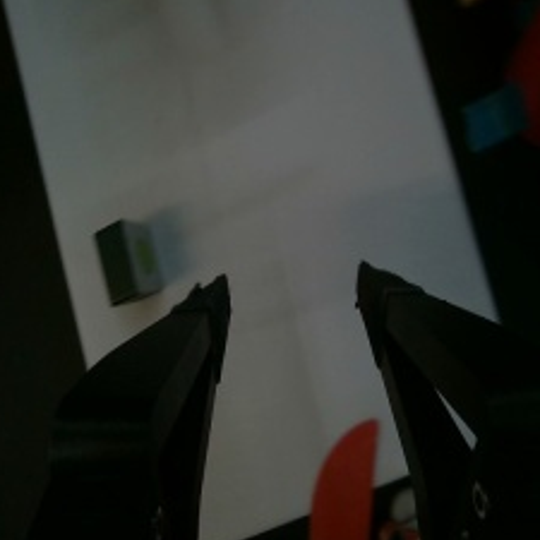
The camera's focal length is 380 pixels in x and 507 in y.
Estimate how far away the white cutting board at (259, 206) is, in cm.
25.8
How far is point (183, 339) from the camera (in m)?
0.095
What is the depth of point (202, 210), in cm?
25.8
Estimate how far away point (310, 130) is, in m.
0.252
